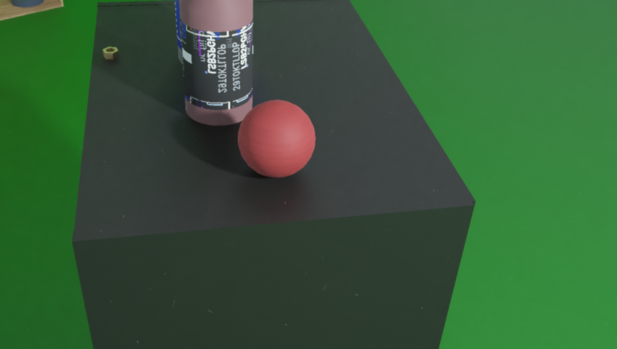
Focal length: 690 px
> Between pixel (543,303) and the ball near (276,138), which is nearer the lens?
ball near (276,138)
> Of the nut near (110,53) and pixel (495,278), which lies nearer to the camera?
nut near (110,53)
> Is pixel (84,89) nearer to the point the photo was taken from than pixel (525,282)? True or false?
false
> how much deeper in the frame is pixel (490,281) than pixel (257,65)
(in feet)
2.7
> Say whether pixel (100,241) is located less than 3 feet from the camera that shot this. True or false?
true
